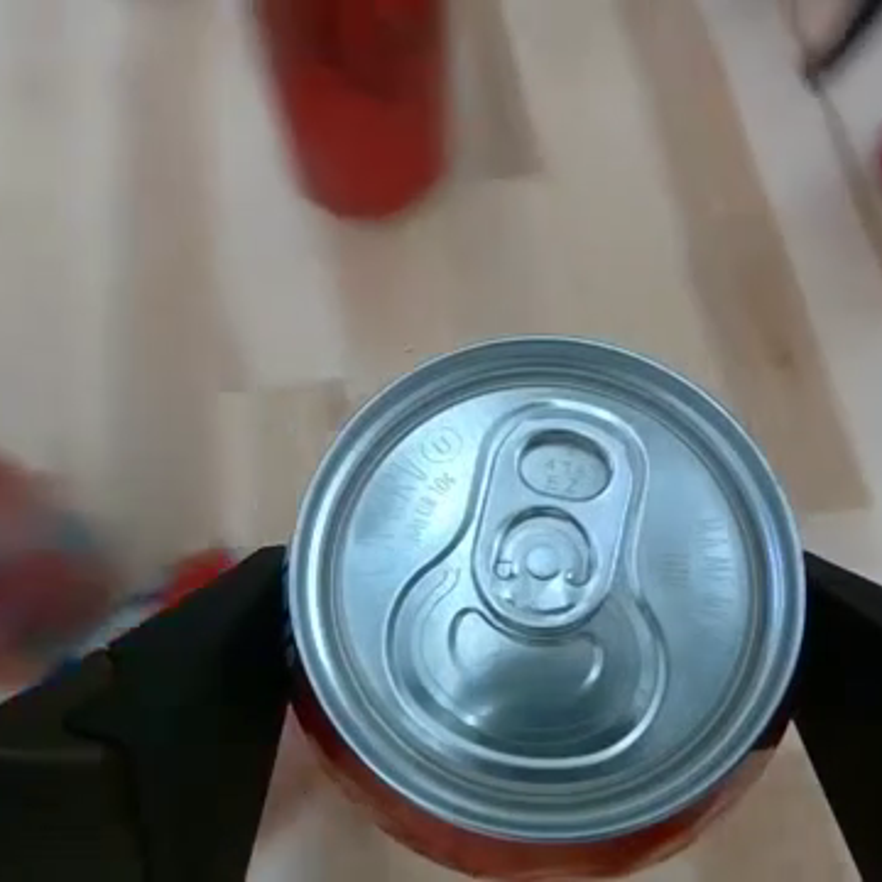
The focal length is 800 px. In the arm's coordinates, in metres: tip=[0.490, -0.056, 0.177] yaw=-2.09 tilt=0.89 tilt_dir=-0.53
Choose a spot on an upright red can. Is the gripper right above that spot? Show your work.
Upright red can: at (545, 589)
Spot straight below the gripper: (533, 586)
Offset right in the image ~ -0.001 m
Offset up in the image ~ -0.009 m
Image right, in the arm's axes = (cos(yaw), sin(yaw)) = (cos(-2.09), sin(-2.09)) = (-0.496, -0.868)
Image up, in the arm's axes = (-sin(yaw), cos(yaw)) = (0.868, -0.496)
Move = offset right * image right + offset up * image up = -0.001 * (-0.496, -0.868) + (-0.009) * (0.868, -0.496) = (-0.007, 0.005) m
Goal = tip + move = (0.490, -0.056) + (-0.007, 0.005) = (0.483, -0.051) m
Length of the move = sqrt((-0.007)**2 + 0.005**2) = 0.009 m
Lined up (within 0.02 m)? 0.009 < 0.02, so yes
